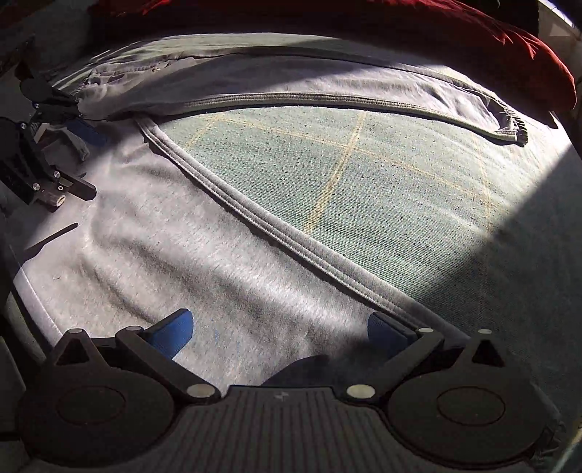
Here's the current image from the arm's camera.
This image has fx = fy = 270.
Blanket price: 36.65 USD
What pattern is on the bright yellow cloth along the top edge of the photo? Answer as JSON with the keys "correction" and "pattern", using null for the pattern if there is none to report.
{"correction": "The cloth along the top edge is dark red, not bright yellow.", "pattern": null}

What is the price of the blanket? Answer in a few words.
36.65 USD

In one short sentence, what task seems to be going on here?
A robot seems to be handling or folding a piece of fabric.

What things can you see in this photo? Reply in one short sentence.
I can see grey and green fabric, dark red cloth at the top, a black gripper with blue fingertips at the bottom, and a black jointed mechanism on the left.

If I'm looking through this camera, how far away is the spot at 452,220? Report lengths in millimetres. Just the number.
208

